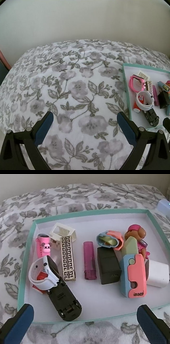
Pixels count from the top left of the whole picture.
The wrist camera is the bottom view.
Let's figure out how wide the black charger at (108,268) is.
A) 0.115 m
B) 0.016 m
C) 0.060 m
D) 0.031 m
D) 0.031 m
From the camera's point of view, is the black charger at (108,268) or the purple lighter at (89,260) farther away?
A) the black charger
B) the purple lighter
B) the purple lighter
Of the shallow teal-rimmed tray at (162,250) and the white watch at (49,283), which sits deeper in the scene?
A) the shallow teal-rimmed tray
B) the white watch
A) the shallow teal-rimmed tray
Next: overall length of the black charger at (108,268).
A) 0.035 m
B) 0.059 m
B) 0.059 m
